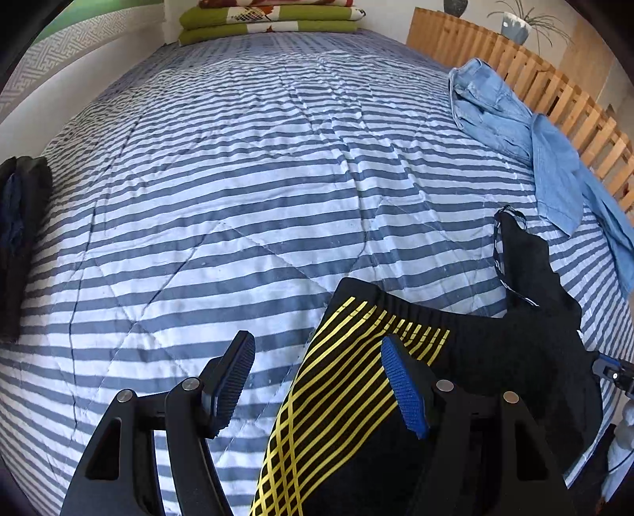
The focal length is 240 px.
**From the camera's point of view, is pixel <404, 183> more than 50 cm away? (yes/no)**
No.

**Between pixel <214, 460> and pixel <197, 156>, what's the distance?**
27.2 cm.

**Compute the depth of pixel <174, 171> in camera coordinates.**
21.0 cm.

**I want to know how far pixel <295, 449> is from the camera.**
11.0 cm.

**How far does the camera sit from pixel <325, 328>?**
14.3 cm.

